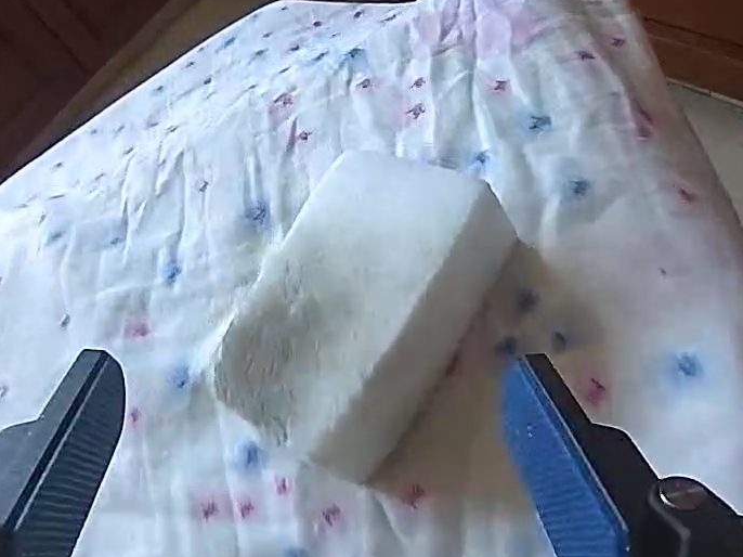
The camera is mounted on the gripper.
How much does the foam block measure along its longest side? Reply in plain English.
The actual length of the foam block is close to 8.1 cm.
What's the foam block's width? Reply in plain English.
A gripper closing on the foam block needs an opening of about 5.6 cm.
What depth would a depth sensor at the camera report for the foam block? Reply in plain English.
The distance between the lens and the foam block is 15.7 cm.
